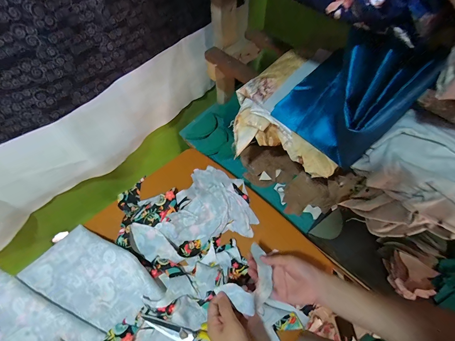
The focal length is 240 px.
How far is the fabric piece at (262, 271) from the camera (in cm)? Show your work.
Endpoints: (256, 243), (216, 293)
True span: about 11.1 cm
Apparent span = sqrt((256 - 216)^2 + (293 - 243)^2) = 64 px
Depth = focal length * true span / apparent span = 240 * 11.1 / 64 = 41.6 cm
